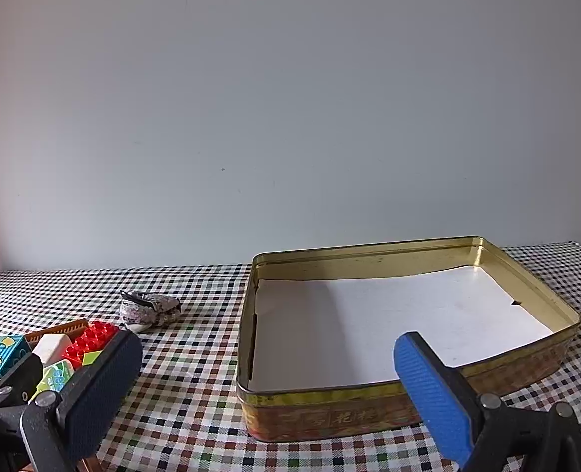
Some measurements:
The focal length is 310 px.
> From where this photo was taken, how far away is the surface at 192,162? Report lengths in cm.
37.3 cm
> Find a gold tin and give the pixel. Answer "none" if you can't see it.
364,415
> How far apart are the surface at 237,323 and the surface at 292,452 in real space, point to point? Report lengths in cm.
15.5 cm
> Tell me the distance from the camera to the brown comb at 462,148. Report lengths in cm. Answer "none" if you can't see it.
none
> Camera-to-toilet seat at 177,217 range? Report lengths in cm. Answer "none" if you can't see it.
none
